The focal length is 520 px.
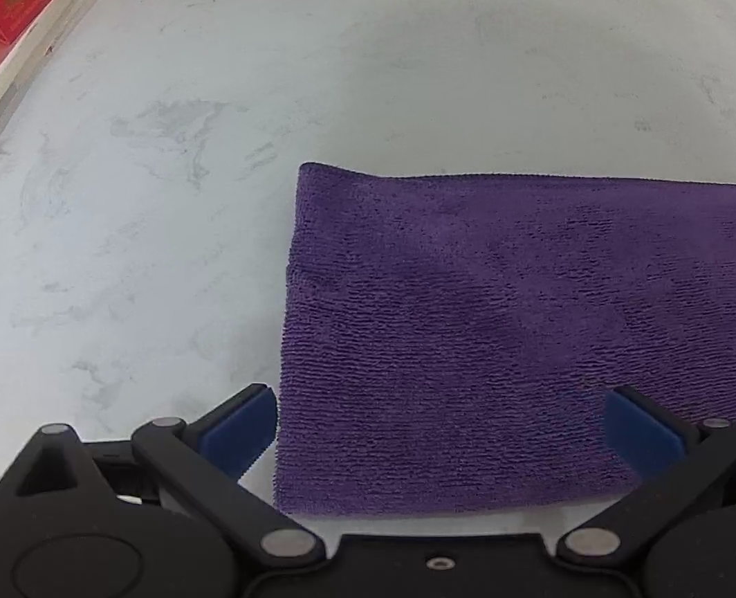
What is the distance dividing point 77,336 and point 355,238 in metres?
0.146

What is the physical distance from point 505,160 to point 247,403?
193 millimetres

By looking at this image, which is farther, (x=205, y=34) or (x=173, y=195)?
(x=205, y=34)

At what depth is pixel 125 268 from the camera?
9.38 inches

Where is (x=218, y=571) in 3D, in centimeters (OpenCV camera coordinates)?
(-2.0, 3.4, 5.7)

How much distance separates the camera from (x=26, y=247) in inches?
9.72

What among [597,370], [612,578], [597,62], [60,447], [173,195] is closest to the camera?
[612,578]

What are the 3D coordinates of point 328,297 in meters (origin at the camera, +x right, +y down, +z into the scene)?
(-0.017, 0.000, 0.225)

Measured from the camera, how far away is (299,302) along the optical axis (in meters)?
0.222

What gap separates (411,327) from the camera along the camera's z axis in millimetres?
220

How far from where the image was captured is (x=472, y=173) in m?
0.253

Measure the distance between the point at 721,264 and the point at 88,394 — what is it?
321 millimetres

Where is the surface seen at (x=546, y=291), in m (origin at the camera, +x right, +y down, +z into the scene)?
(0.080, -0.003, 0.222)

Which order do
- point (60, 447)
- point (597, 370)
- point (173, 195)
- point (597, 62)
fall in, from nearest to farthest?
point (60, 447) → point (597, 370) → point (173, 195) → point (597, 62)

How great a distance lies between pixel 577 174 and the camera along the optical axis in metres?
0.252

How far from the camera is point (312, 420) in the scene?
0.202m

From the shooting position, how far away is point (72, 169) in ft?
0.877

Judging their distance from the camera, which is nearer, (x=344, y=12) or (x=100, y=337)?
(x=100, y=337)

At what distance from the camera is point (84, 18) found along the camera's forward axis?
33.5 centimetres

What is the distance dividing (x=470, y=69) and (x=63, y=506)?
0.982 feet

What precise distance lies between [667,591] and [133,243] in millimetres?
259

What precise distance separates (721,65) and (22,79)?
527 mm

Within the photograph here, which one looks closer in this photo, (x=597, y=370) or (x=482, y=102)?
(x=597, y=370)
